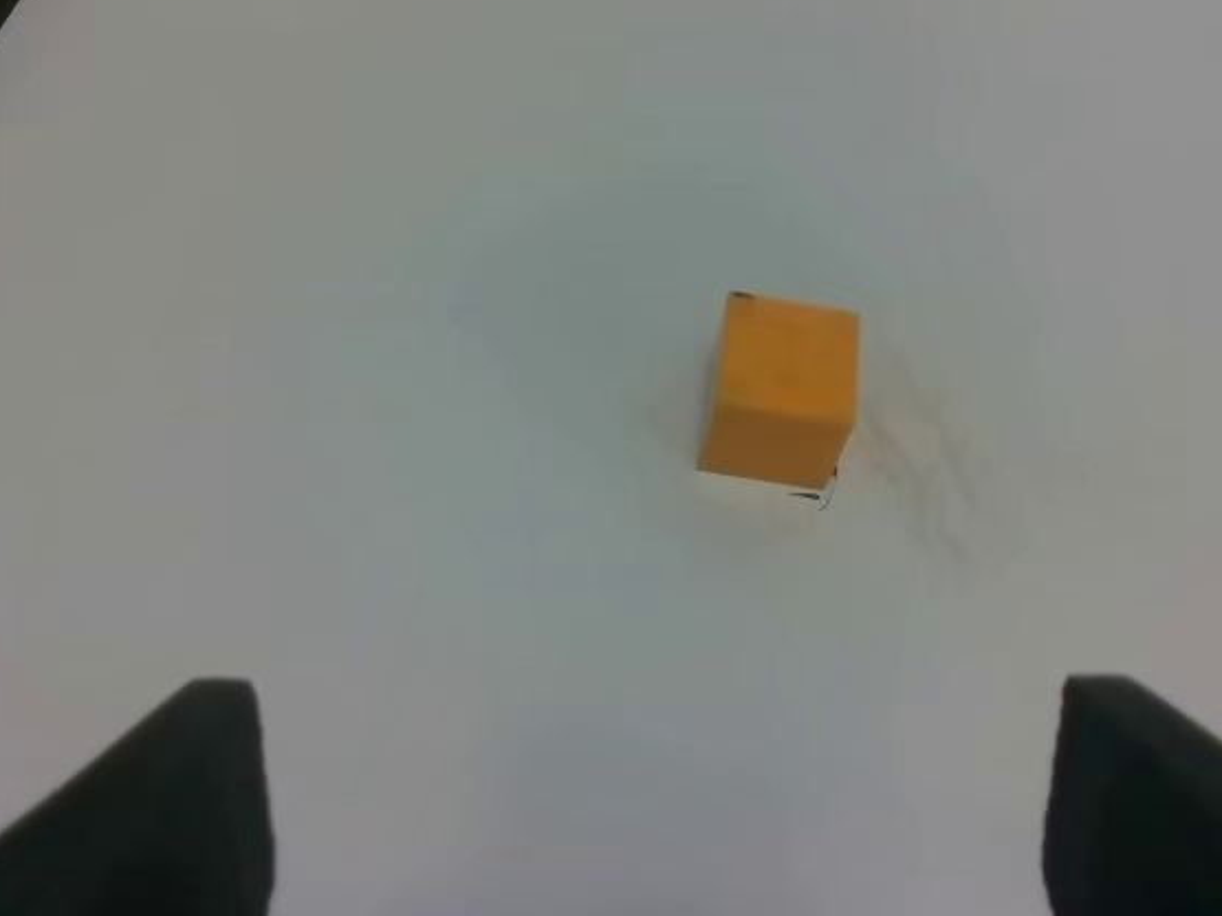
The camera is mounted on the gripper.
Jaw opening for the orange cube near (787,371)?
Probably around 4.0 centimetres.
